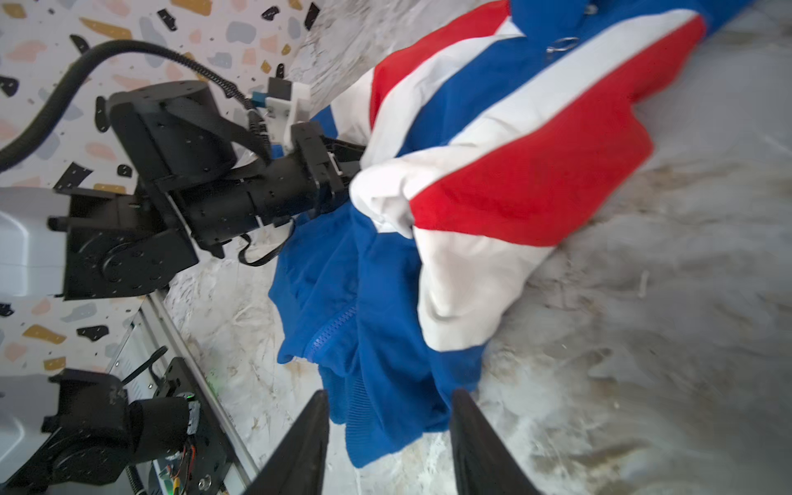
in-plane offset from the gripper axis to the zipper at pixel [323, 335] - left by 52 millimeters / down by 75 millimeters
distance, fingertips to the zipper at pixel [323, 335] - 142 millimeters
